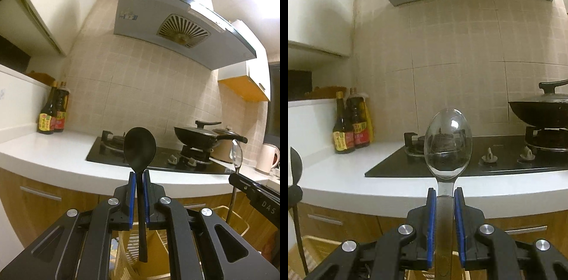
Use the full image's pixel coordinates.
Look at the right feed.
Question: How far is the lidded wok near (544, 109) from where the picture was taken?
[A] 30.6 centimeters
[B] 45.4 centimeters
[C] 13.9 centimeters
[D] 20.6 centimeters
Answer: [B]

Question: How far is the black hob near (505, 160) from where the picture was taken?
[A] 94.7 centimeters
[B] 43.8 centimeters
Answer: [B]

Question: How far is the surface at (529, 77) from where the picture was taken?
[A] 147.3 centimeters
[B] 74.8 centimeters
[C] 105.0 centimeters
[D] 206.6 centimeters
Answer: [B]

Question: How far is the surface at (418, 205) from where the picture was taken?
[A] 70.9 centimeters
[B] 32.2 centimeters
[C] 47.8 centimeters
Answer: [B]

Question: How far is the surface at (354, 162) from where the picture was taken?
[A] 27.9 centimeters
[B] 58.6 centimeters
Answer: [B]

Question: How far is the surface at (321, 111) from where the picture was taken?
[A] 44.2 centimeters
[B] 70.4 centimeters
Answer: [B]

